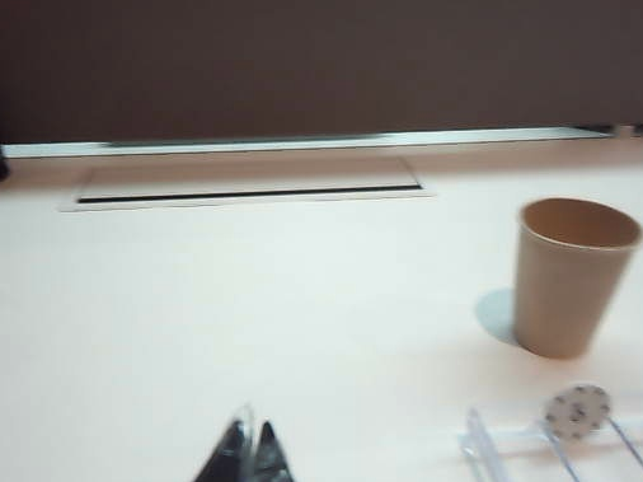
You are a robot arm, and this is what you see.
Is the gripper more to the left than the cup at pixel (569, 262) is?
yes
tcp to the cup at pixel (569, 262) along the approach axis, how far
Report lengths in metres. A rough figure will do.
Something like 0.23 m.
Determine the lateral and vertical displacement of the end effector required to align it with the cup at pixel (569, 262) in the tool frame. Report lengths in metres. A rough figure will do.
Shift 0.17 m right and 0.12 m down.
